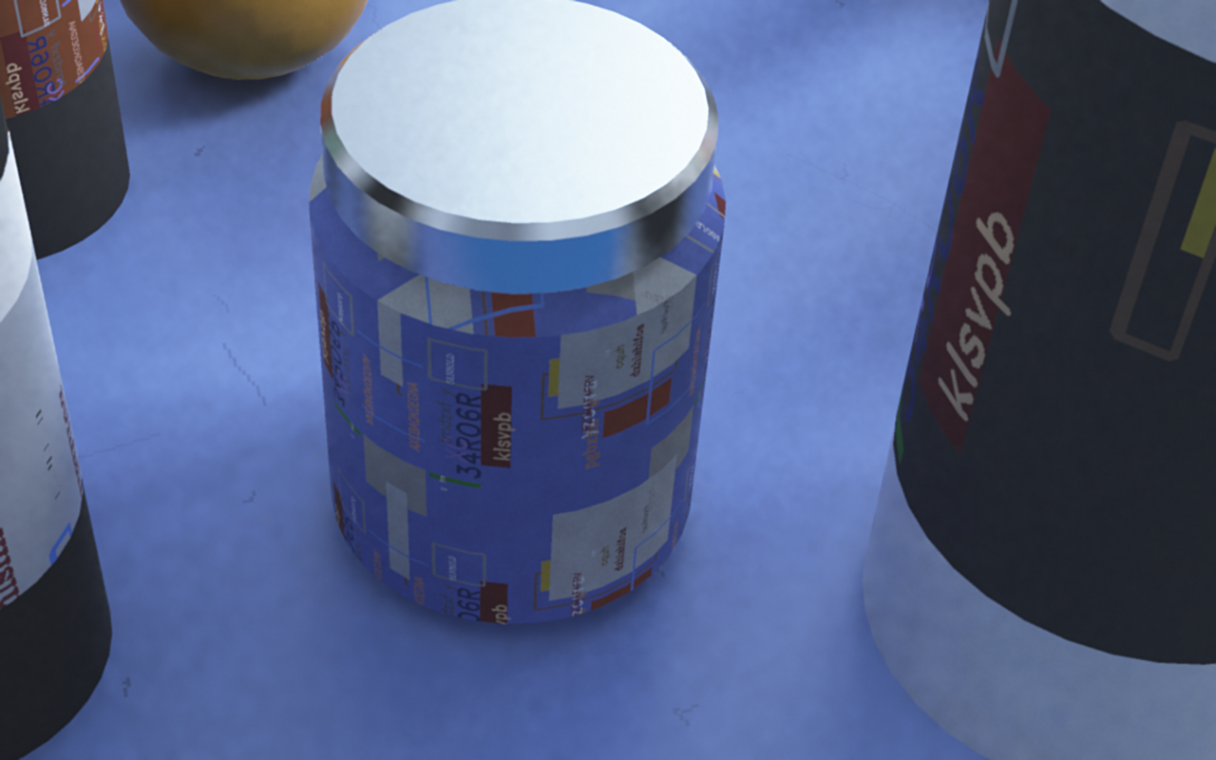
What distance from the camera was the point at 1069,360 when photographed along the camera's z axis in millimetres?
287

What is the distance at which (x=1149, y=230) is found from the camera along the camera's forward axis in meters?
0.27

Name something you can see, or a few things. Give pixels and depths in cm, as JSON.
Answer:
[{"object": "jar", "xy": [515, 302], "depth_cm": 30.9}]

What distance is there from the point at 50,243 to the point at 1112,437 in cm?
25.2

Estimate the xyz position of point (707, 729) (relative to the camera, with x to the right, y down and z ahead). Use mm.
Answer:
(18, 64, 355)

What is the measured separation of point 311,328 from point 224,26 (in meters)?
0.08

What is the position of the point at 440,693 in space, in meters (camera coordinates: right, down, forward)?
(-0.031, 0.058, 0.357)

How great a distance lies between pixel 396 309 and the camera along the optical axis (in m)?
0.31

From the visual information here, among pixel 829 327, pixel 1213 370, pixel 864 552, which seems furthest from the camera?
pixel 829 327

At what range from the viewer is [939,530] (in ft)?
1.09

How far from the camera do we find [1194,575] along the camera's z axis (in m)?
0.30

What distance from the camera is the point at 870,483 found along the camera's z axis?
0.40m

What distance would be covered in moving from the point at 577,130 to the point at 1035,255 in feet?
0.26

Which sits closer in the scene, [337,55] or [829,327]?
[829,327]

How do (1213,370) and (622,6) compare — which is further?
(622,6)

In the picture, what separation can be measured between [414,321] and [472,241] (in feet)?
0.07

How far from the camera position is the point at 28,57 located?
0.40m

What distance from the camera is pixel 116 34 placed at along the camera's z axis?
499 mm
